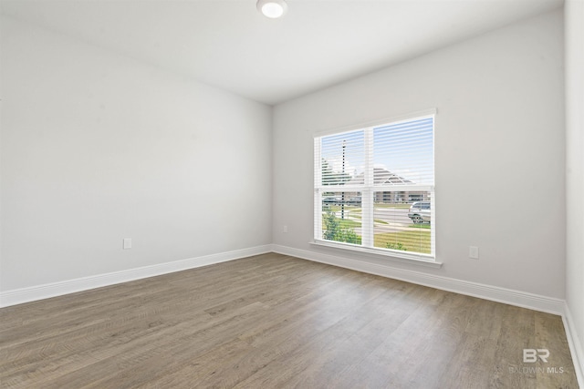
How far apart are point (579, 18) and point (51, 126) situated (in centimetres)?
438

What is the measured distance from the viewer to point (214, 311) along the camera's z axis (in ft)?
8.24

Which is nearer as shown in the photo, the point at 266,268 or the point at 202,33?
the point at 202,33

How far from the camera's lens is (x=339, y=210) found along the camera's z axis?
4.23 metres

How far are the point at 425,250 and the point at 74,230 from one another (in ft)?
13.0

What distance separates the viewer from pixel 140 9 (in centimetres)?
253

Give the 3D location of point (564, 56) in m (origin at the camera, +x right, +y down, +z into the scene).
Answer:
(2.35, -1.20, 2.39)

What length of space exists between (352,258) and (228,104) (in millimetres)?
3076

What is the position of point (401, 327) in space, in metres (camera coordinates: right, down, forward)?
(0.86, 1.06, 2.19)

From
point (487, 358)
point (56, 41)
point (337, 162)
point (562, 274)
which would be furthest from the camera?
point (337, 162)

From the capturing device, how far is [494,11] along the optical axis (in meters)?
2.51

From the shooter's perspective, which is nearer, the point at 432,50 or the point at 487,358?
the point at 487,358

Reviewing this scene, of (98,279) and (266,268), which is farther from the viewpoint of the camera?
(266,268)

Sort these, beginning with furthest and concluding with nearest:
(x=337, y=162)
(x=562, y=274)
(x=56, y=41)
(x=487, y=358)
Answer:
(x=337, y=162) > (x=56, y=41) > (x=562, y=274) > (x=487, y=358)

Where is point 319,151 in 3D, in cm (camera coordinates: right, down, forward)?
(45, -69, 447)

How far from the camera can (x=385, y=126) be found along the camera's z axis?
365cm

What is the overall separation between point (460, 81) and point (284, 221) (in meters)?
3.25

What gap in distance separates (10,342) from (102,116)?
7.62ft

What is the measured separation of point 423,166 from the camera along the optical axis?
332 cm

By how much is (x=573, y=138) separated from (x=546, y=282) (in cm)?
133

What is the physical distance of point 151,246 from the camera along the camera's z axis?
3600 mm

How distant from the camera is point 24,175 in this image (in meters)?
2.71

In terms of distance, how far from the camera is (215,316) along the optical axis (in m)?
2.40
